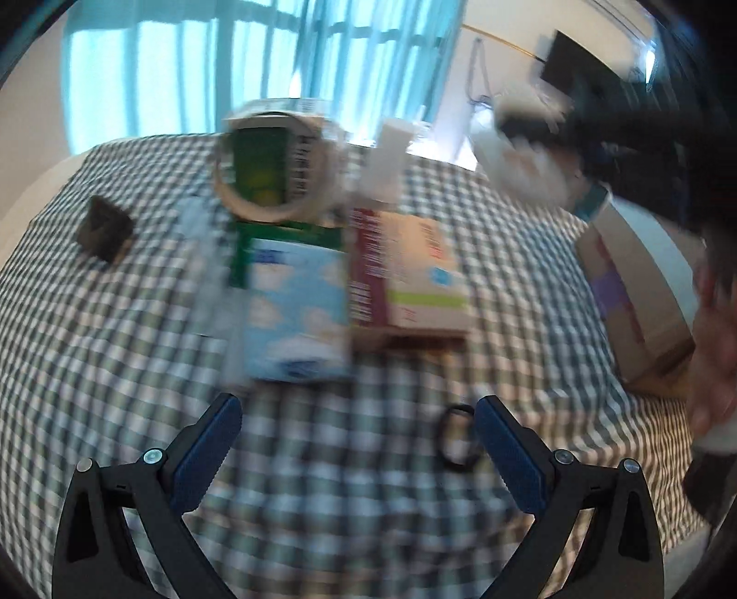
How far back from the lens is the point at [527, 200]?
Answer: 0.103 metres
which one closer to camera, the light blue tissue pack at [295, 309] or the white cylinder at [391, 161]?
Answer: the light blue tissue pack
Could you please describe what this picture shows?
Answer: The picture shows a robot gripper over a checkered cloth with several small packages and other items on it, with bright curtains in the background.
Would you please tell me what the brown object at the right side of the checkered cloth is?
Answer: It appears to be a cardboard box.
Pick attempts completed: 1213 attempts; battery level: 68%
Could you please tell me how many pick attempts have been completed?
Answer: 1213 attempts
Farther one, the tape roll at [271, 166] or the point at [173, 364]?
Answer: the tape roll at [271, 166]
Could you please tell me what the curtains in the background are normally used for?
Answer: Curtains are normally used to cover a window and block light or give privacy.
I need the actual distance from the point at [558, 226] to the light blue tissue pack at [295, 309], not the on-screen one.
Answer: 0.364 metres
